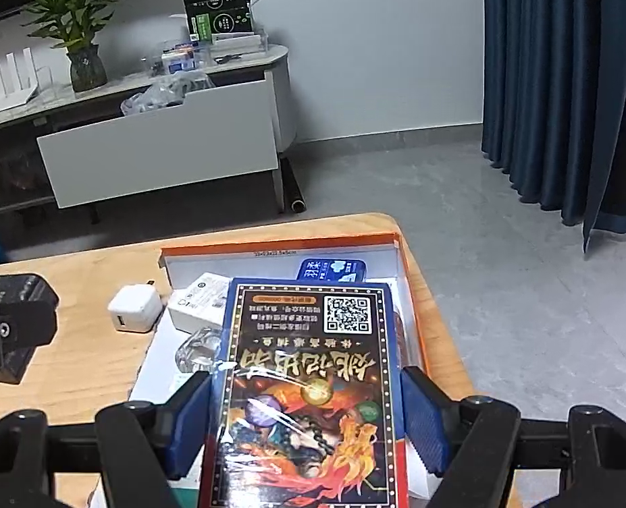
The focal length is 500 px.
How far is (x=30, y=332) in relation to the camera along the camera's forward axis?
15.9 centimetres

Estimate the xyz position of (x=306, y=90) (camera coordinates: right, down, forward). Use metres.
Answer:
(-0.022, -0.560, 1.664)

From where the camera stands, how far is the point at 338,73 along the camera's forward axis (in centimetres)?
164.4

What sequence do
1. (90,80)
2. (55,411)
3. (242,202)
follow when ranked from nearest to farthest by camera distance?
1. (55,411)
2. (90,80)
3. (242,202)

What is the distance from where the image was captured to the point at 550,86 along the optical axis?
117.6cm

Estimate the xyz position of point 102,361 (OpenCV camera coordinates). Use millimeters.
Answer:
(-187, 96, 415)

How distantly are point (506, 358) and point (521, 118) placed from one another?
30.75 inches

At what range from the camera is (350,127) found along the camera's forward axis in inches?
69.29

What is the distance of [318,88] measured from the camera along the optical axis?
1.666 meters

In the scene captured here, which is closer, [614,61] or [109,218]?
[614,61]

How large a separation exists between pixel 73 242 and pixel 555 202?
57.24 inches

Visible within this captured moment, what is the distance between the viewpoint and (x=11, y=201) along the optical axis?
4.378 feet

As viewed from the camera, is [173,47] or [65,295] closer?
[65,295]

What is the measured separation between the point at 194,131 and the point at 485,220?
80.9cm

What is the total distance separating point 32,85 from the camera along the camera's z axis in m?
1.400

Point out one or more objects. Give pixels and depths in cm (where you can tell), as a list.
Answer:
- tray (383, 270)
- wooden table (71, 374): 40.3 cm

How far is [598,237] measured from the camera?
120.5cm

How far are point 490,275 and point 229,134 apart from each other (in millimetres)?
712
